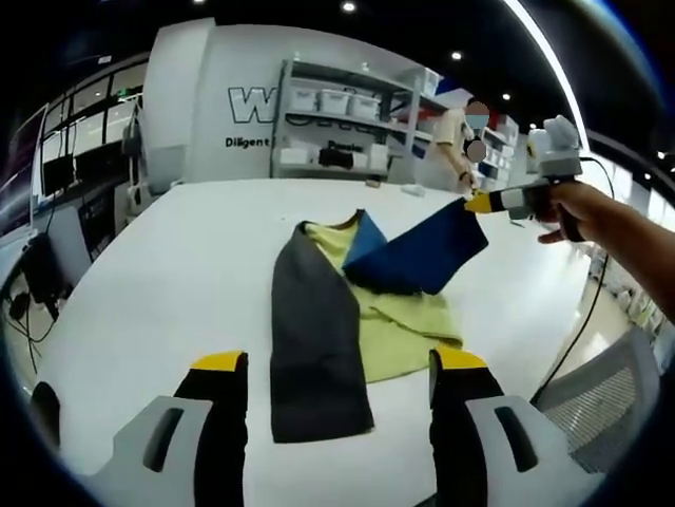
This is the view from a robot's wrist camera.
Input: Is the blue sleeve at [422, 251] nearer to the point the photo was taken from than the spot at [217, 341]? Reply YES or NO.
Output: NO
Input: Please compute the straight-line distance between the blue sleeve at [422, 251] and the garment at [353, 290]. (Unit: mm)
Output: 113 millimetres
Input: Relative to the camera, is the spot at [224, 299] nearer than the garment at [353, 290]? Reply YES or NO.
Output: YES
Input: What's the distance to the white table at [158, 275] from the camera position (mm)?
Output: 282 millimetres
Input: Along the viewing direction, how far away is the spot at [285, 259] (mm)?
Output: 359 millimetres
